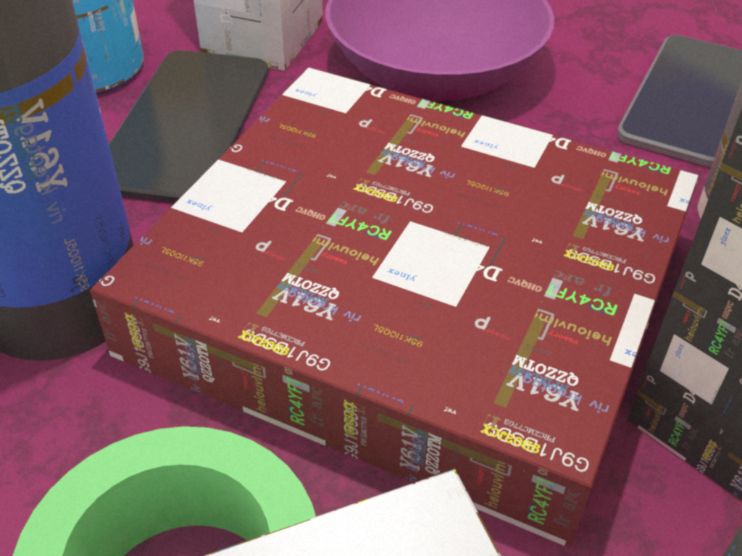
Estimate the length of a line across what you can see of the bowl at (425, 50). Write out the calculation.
True size ~ 12.8 cm
Opposite edges: (343, 50), (540, 50)
Size in pixels = 540 - 343 = 197 px
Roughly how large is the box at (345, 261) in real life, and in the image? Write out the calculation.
True size ~ 24.0 cm
Opposite edges: (175, 203), (634, 361)
Size in pixels = sqrt((634 - 175)**2 + (361 - 203)**2) = 485 px
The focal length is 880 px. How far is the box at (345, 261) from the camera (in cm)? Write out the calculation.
Depth = focal length * true size / size in pixels = 880 * 24.0 / 485 = 43.5 cm
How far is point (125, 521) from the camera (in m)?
0.360
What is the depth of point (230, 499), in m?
0.359
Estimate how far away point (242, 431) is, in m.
0.417
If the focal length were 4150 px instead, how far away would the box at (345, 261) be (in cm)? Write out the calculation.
Depth = focal length * true size / size in pixels = 4150 * 24.0 / 485 = 205.4 cm
